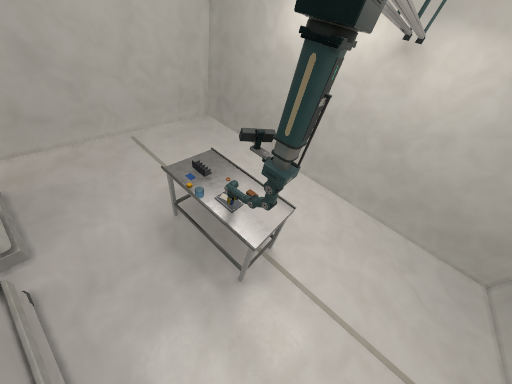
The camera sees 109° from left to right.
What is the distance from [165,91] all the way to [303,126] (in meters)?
4.159

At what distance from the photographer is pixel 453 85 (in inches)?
83.79

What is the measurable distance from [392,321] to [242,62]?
4.831 m

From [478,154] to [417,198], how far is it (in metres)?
0.853

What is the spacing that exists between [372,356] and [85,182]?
4.244m

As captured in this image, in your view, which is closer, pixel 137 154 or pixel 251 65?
pixel 137 154

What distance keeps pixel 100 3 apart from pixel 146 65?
2.903 ft

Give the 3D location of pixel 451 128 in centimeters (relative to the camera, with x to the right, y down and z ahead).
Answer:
(244.7, -79.5, 229.1)

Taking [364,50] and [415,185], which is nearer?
[364,50]

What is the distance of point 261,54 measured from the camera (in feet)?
11.114

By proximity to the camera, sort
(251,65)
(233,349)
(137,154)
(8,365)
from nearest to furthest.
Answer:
(8,365) → (233,349) → (137,154) → (251,65)

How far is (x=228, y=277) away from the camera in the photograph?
2.169m

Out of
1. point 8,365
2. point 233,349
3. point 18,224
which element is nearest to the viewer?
point 8,365

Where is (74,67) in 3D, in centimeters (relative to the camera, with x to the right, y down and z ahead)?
(-269.5, -184.8, 271.7)

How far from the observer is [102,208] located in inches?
97.17

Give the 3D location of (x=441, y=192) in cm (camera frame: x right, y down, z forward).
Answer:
(266.9, 0.7, 263.3)

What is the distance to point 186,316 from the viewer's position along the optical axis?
1.828 m

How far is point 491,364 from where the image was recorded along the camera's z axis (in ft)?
6.812

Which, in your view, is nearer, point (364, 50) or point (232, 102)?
point (364, 50)

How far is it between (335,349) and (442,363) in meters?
1.235

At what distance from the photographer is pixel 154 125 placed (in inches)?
162.62

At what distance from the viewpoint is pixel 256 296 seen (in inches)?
82.07

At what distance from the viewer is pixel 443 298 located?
254.3 centimetres
